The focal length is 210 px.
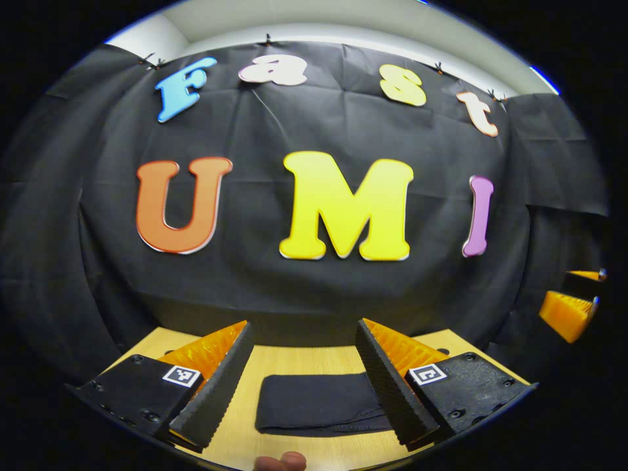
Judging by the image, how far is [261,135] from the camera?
0.467 m

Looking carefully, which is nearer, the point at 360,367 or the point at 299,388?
the point at 299,388

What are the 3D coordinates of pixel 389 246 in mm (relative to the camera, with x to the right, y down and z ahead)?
(190, 32, 502)

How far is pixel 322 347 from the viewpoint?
1.918ft

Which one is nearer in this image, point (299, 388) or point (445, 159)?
point (299, 388)

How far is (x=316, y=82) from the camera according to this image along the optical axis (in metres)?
0.454

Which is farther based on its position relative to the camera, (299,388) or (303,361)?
(303,361)

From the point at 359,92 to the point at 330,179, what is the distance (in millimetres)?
337

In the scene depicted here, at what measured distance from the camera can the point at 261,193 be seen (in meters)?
0.476

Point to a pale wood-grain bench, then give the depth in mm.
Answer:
(316, 353), 569 mm

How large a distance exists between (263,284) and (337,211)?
26.5cm

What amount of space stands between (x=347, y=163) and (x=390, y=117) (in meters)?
0.229

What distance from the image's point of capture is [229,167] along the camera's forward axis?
0.471 metres

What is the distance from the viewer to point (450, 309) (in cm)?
58.0

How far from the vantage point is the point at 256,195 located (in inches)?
18.73

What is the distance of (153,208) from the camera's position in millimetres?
456

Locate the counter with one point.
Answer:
(310,452)

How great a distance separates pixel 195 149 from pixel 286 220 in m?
0.348

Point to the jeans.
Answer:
(318, 402)

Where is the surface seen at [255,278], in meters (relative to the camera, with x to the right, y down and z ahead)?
(-0.142, 0.118, 0.485)
